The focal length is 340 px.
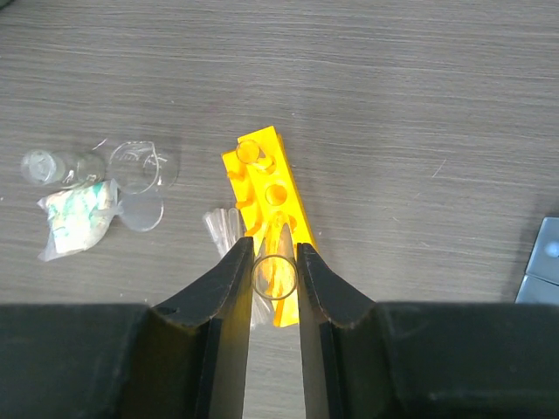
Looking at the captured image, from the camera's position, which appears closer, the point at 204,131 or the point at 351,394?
the point at 351,394

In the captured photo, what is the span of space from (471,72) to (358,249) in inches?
9.93

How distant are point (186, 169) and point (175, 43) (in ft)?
0.522

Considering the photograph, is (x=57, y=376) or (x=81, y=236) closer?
(x=57, y=376)

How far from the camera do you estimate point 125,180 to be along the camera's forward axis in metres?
0.444

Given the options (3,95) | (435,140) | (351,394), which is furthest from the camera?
(3,95)

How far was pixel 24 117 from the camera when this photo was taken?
1.467 feet

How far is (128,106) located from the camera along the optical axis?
0.437 meters

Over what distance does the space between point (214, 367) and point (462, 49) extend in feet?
1.532

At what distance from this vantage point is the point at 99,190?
1.389 ft

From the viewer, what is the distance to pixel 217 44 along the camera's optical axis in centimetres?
42.4

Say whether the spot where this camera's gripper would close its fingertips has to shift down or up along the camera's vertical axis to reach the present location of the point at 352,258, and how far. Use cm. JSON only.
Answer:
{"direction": "down", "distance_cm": 4.5}

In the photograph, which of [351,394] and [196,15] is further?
[196,15]

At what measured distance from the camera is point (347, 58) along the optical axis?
41.5 centimetres

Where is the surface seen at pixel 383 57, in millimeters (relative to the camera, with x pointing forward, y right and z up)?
(412, 124, 184)

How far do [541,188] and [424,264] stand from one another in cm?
16.7

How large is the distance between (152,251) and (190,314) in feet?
1.342

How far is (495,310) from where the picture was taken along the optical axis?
0.111 feet

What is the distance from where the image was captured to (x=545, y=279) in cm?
38.5

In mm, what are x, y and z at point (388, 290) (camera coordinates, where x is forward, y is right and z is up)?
(433, 136, -103)

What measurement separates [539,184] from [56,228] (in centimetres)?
59.9

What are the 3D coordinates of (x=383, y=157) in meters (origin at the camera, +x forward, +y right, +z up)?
(0.421, 0.126, 0.064)

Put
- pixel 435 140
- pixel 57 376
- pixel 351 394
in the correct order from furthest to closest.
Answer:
pixel 435 140 → pixel 351 394 → pixel 57 376

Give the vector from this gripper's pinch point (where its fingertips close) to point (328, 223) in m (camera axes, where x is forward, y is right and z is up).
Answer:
(0.282, 0.063, 0.000)

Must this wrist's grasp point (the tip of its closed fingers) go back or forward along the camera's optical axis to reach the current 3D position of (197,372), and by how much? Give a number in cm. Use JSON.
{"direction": "back", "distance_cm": 9.1}

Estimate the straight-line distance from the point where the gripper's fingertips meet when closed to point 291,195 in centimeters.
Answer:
19.6

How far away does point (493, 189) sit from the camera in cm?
41.5
